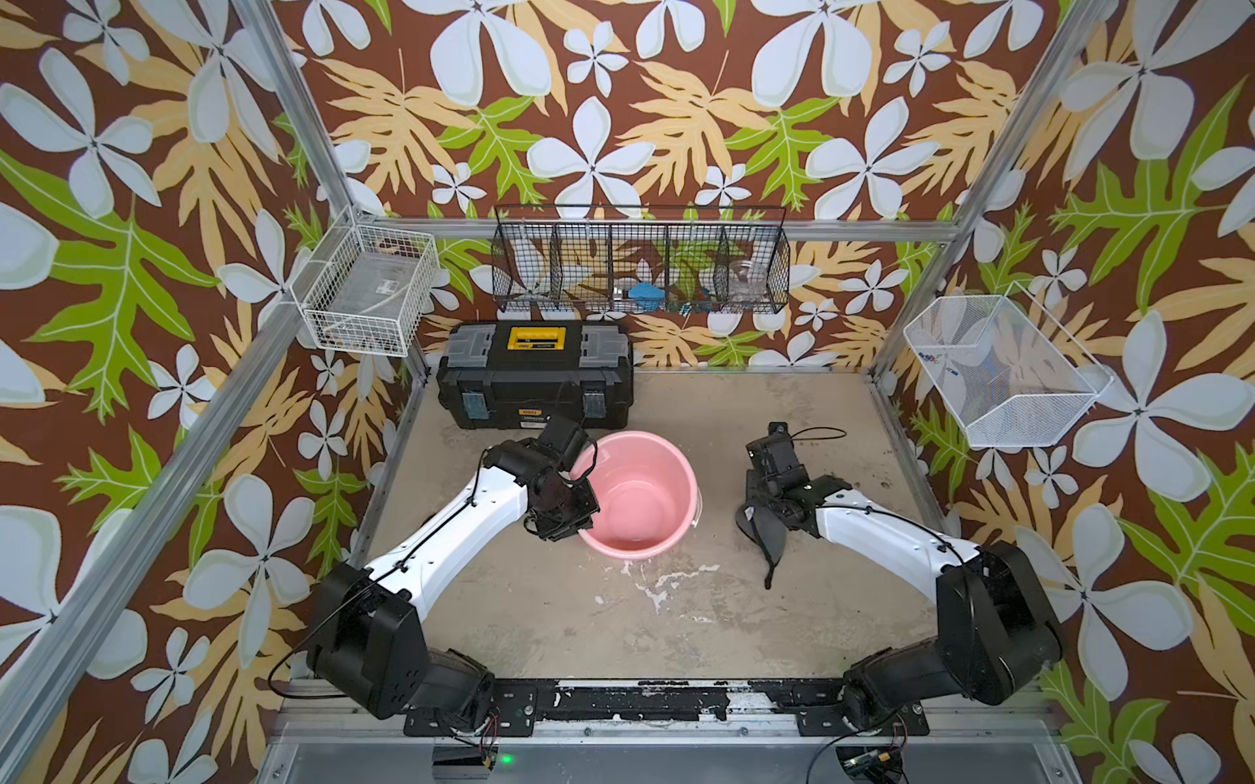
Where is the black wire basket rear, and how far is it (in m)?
(611, 256), 0.988 m
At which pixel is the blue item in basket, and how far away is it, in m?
(648, 296), 0.962 m
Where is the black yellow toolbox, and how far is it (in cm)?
(497, 375), 98.3 cm
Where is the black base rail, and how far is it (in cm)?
(512, 709), 75.4 cm
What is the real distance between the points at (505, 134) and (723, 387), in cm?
72.5
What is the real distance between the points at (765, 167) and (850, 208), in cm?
20.1
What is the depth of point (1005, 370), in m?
0.846
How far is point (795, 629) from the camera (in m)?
0.837
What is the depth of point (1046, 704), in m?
0.771
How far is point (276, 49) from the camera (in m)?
0.717
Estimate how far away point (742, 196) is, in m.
0.915
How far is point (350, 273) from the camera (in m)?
0.901
